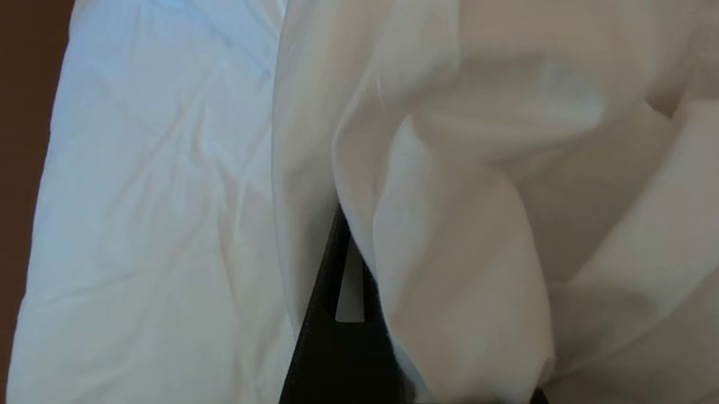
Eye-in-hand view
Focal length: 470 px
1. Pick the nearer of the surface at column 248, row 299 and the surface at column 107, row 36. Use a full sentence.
In this photo, of the surface at column 248, row 299 and the surface at column 107, row 36, the one closer to the camera is the surface at column 248, row 299.
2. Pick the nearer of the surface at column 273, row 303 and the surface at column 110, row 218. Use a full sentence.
In this photo, of the surface at column 273, row 303 and the surface at column 110, row 218, the one closer to the camera is the surface at column 273, row 303.
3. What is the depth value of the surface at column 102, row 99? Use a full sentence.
Relative to the camera, the surface at column 102, row 99 sits at a depth of 0.475 m.
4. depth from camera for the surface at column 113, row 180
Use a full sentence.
Seen from the camera, the surface at column 113, row 180 lies at a depth of 0.419 m.
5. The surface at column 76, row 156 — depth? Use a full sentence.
Looking through the camera, the surface at column 76, row 156 is about 0.460 m away.
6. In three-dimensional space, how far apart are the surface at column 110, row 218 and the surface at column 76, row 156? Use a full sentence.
Measured point to point, the surface at column 110, row 218 and the surface at column 76, row 156 are 0.108 m apart.
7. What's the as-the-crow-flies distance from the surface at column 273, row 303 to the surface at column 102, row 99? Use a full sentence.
The 3D distance between the surface at column 273, row 303 and the surface at column 102, row 99 comes to 0.320 m.
